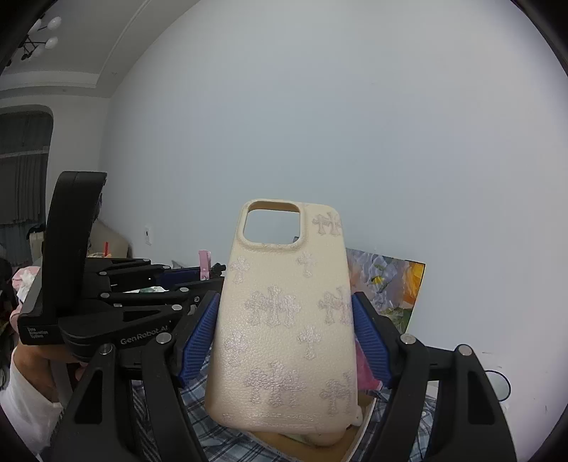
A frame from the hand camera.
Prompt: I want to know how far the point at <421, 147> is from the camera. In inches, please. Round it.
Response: Somewhere near 14 inches.

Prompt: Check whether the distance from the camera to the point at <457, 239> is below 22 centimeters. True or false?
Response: False.

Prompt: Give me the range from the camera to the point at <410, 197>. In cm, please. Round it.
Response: It's roughly 37 centimeters from the lens.

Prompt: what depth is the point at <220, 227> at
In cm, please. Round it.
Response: Roughly 66 centimeters from the viewpoint.

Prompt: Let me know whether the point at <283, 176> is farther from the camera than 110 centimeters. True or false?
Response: False.

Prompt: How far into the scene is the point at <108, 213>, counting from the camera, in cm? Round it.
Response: Roughly 149 centimeters.

